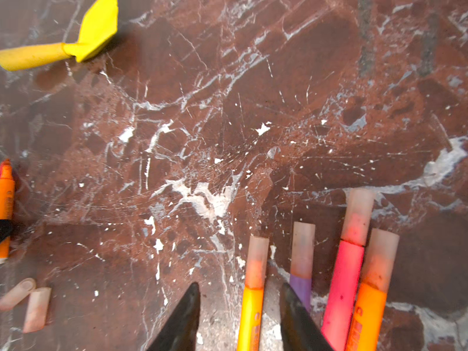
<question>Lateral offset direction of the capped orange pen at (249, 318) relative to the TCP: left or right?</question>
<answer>Right for the capped orange pen at (249, 318).</answer>
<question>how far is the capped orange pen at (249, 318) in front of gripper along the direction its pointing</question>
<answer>The capped orange pen at (249, 318) is 25mm ahead.</answer>
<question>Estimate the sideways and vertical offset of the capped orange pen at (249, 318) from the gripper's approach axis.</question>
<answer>It's 10mm right and 64mm down in the gripper's frame.</answer>
